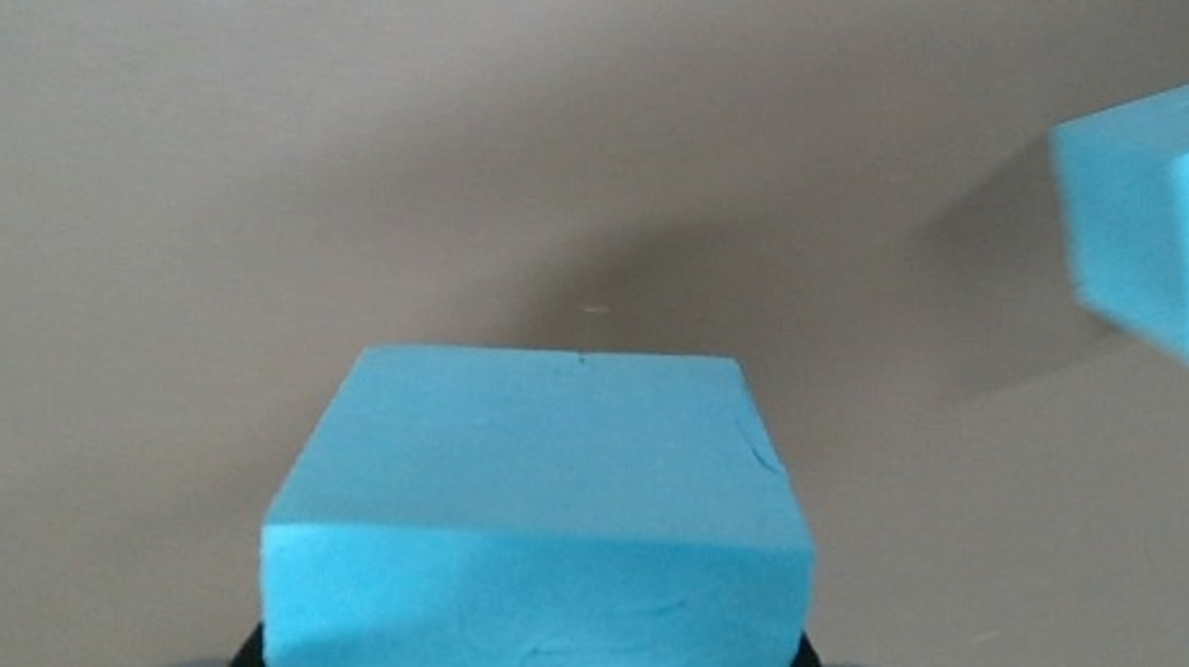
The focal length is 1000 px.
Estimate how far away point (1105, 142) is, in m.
0.281
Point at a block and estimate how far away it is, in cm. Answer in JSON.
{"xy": [539, 557], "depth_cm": 11.1}
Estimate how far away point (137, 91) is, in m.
0.280
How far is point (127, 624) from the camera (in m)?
0.318
